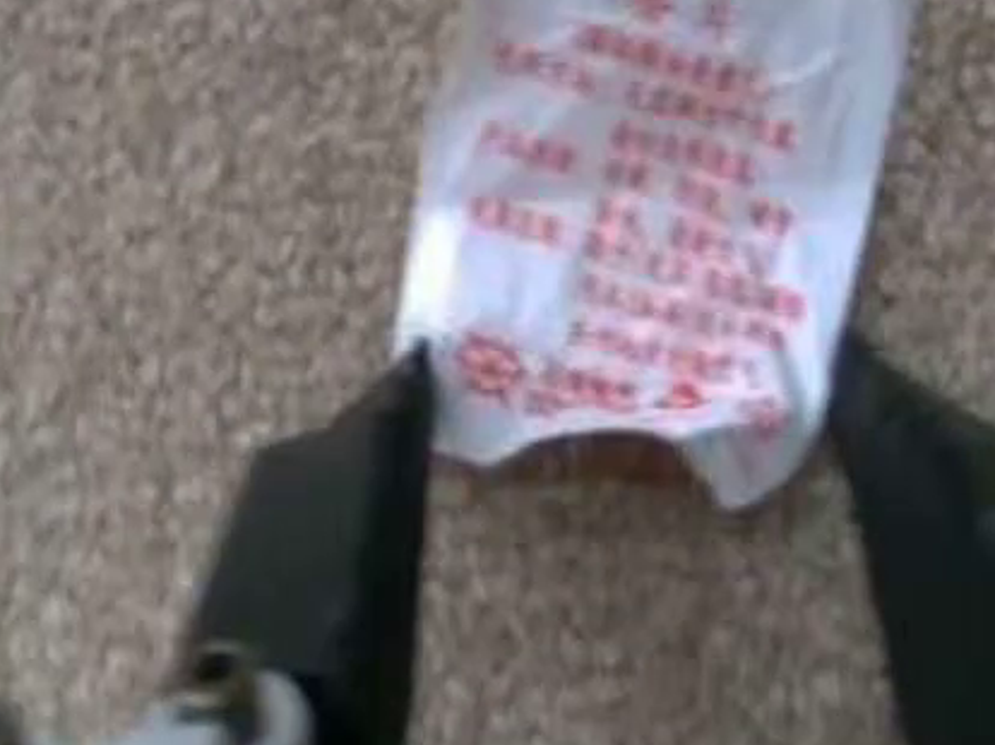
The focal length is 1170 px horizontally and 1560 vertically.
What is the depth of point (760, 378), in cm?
12.8
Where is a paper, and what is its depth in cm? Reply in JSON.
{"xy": [662, 106], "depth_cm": 13.2}
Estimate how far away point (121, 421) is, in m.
0.135
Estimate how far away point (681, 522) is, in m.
0.127
